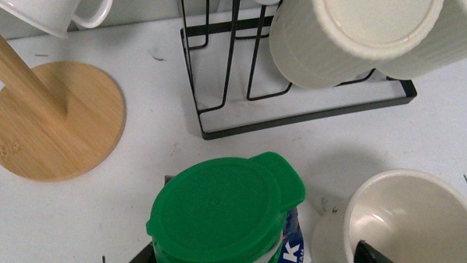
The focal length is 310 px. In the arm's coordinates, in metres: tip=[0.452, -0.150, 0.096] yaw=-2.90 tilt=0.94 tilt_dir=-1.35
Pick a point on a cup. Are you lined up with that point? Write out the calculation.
Cup: pixel (46, 5)
Spot straight below the gripper: (251, 242)
Offset right in the image ≈ -0.116 m
Offset up in the image ≈ 0.146 m
Image right, in the arm's axes = (cos(yaw), sin(yaw)) = (cos(-2.90), sin(-2.90)) = (-0.971, -0.239)
Image up, in the arm's axes = (-sin(yaw), cos(yaw)) = (0.239, -0.971)
Move = offset right * image right + offset up * image up = -0.116 * (-0.971, -0.239) + 0.146 * (0.239, -0.971) = (0.148, -0.114) m
Goal = tip + move = (0.452, -0.150) + (0.148, -0.114) = (0.600, -0.264) m
Length of the move = sqrt(0.148^2 + (-0.114)^2) = 0.187 m
Lined up (within 0.02 m)? 0.187 >= 0.02, so no
